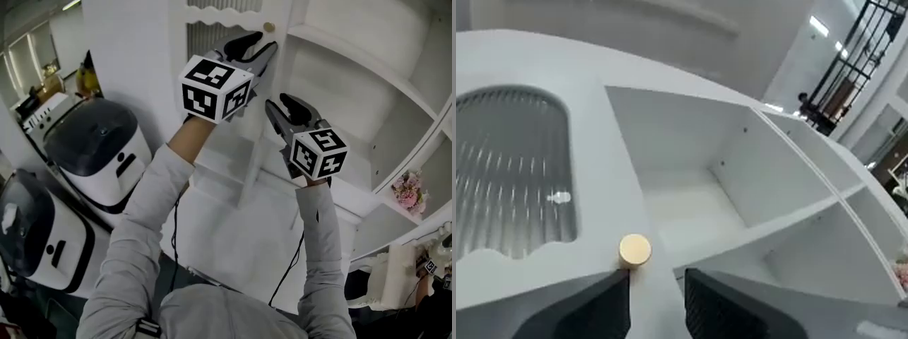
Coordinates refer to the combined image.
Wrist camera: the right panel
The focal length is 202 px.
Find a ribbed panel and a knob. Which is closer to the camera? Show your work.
Ribbed panel: at (485, 177), depth ≈ 14.3 cm
Knob: at (634, 250), depth ≈ 12.1 cm
Depths: 12.1 < 14.3
Answer: knob
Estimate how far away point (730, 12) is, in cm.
380.7
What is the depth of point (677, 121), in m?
0.450
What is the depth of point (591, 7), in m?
3.042
